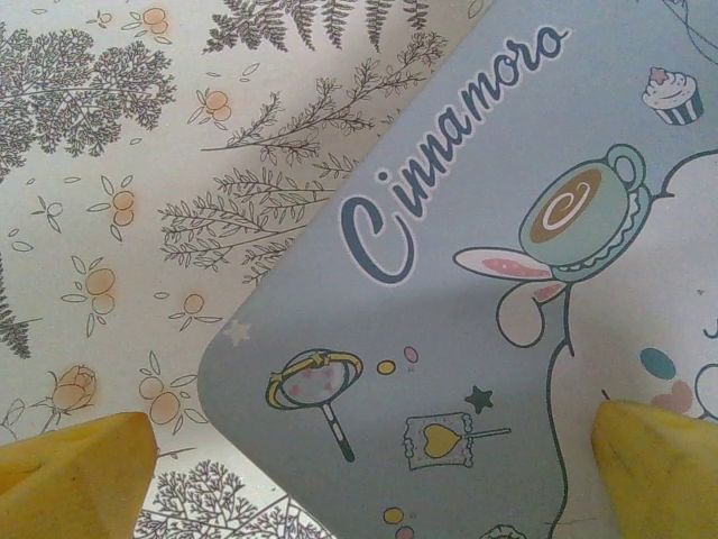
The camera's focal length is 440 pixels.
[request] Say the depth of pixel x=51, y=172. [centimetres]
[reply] 19.9
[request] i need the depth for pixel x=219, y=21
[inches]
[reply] 8.3
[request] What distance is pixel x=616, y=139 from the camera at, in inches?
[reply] 4.1
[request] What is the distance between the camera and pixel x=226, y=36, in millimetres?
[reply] 210
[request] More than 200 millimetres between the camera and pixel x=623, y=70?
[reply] no
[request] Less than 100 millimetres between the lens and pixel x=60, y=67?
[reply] no
